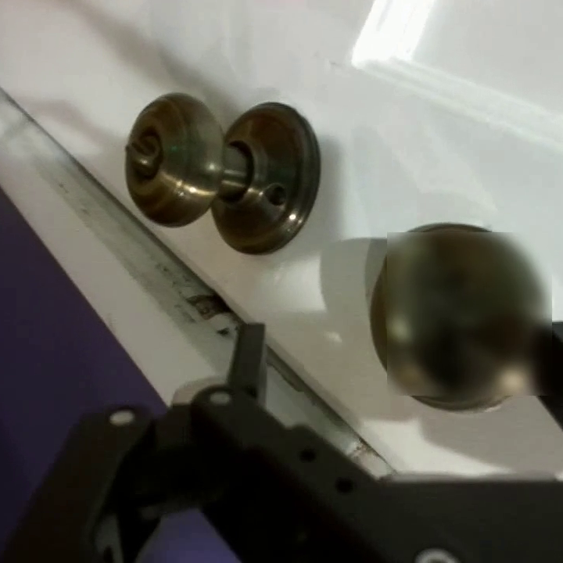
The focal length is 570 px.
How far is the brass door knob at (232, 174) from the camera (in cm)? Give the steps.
True span ≈ 7.7 cm
Edge pixels: (125, 164), (318, 183)
Apparent span = √((318 - 125)² + (183 - 164)²) = 194 px
Distance = focal length × true span / apparent span = 570 × 7.7 / 194 = 22.6 cm
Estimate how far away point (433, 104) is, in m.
0.205
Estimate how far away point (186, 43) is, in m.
0.307
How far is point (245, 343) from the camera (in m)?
0.144
